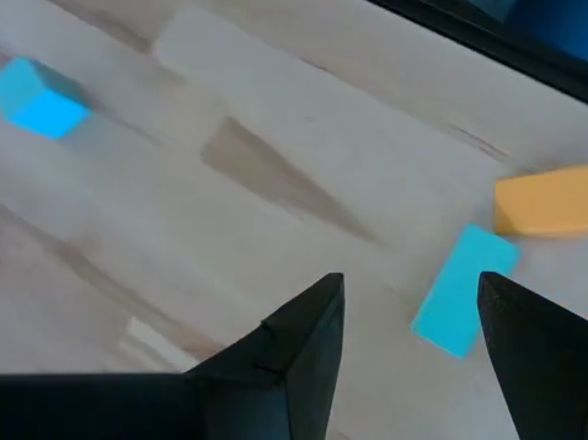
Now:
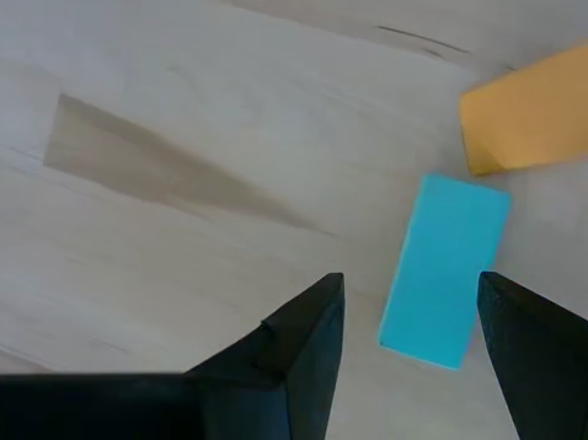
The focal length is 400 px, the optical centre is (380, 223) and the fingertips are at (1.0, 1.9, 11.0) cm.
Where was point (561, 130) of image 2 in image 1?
[558, 214]
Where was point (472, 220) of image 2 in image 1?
[494, 258]
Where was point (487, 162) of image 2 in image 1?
[506, 224]
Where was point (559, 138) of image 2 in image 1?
[555, 219]
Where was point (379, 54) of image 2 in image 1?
[450, 143]
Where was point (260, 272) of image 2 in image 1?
[335, 266]
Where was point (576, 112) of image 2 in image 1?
[568, 205]
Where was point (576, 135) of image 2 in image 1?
[566, 219]
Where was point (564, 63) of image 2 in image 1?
[565, 176]
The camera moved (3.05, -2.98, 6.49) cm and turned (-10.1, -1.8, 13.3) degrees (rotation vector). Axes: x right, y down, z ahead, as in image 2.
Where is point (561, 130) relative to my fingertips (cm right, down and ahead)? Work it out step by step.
Match in image 1: (558, 214)
Lens distortion: small
With the camera's turn undone = (558, 214) rotated by (10.1, 1.8, -13.3) degrees = (563, 98)
Shift in y = 98 - 130 = -32 px
Pixels from centre = 98 - 223 = -125 px
Depth = (focal length * move down - pixels from centre * move ahead) / shift = (400 * (-2.98) - (-125) * 6.49) / (-32) = (-1192 - (-811.25)) / (-32) = -380.75 / (-32) = 11.9 cm
Right of the camera = (x - centre x) * depth / focal length = (561 - 380) * 11.9 / 400 = 5.4 cm
Down from the camera = (y - centre y) * depth / focal length = (130 - 223) * 11.9 / 400 = -2.8 cm
Offset = (right, down, depth) - fingertips = (5.4, -2.8, 11.9) - (1.0, 1.9, 11.0) = (4.4, -4.7, 0.9) cm
Between the fingers? no
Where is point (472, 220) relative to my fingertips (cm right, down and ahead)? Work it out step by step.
Match in image 1: (494, 258)
Lens distortion: small
With the camera's turn undone = (494, 258) rotated by (10.1, 1.8, -13.3) degrees = (505, 159)
Shift in y = 159 - 220 = -61 px
Pixels from centre = 159 - 223 = -64 px
Depth = (focal length * move down - pixels from centre * move ahead) / shift = (400 * (-2.98) - (-64) * 6.49) / (-61) = (-1192 - (-415.36)) / (-61) = -776.64 / (-61) = 12.7 cm
Right of the camera = (x - centre x) * depth / focal length = (472 - 380) * 12.7 / 400 = 2.9 cm
Down from the camera = (y - centre y) * depth / focal length = (220 - 223) * 12.7 / 400 = -0.1 cm
Offset = (right, down, depth) - fingertips = (2.9, -0.1, 12.7) - (1.0, 1.9, 11.0) = (1.9, -2.0, 1.7) cm
Between the fingers? no
